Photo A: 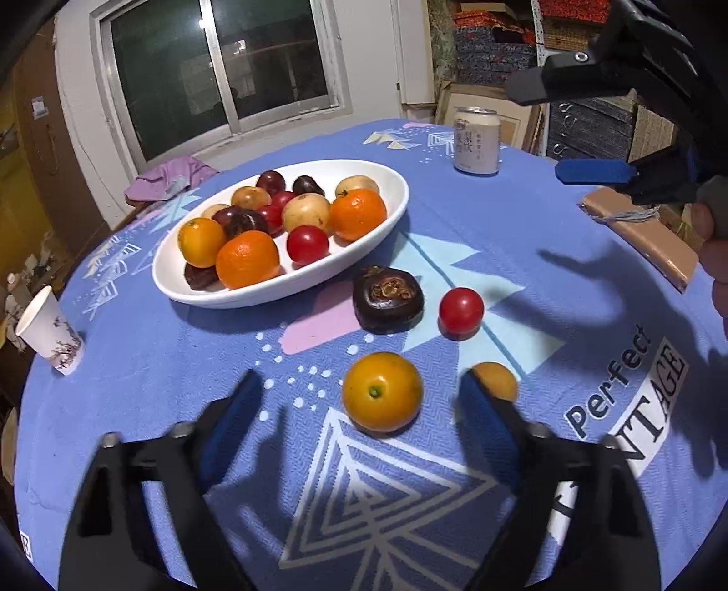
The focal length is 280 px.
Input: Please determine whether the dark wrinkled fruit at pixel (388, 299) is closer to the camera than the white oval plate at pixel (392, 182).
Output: yes
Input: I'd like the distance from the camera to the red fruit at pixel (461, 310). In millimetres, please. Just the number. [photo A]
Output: 148
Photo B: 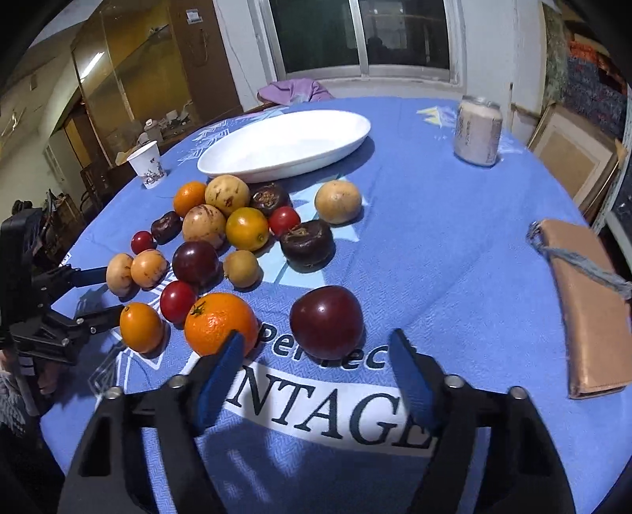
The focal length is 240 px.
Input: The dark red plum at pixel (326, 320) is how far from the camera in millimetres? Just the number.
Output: 116
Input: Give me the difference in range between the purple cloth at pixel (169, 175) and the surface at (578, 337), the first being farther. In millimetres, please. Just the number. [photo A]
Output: 668
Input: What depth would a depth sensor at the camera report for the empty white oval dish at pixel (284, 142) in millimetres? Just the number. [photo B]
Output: 361
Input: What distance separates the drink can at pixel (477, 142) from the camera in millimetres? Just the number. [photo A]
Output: 288
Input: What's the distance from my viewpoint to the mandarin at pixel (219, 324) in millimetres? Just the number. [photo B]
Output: 123
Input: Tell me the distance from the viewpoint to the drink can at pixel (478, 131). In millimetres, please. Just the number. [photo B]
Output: 216
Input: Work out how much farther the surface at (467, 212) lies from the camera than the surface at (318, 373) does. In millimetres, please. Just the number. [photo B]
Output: 66
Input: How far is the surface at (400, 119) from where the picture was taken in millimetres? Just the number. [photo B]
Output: 388
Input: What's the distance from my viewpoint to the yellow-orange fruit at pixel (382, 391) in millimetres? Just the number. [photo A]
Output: 108
